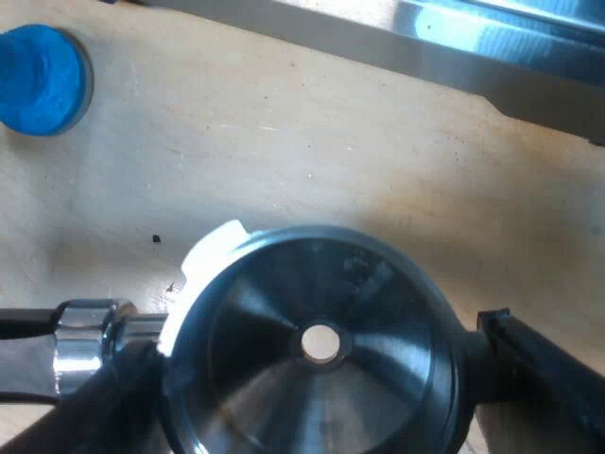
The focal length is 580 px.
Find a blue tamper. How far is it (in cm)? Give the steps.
Position in the image: (37, 80)
Edge pixels: (46, 26), (46, 135)
Span in the image = 135 - 26 = 109 px
Physical span ≈ 4.9 cm
Distance from the camera = focal length · physical span / span in the image = 580 · 4.9 / 109 = 26.1 cm
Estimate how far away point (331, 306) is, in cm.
13.6
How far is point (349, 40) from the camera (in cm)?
21.6
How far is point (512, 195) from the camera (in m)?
0.235
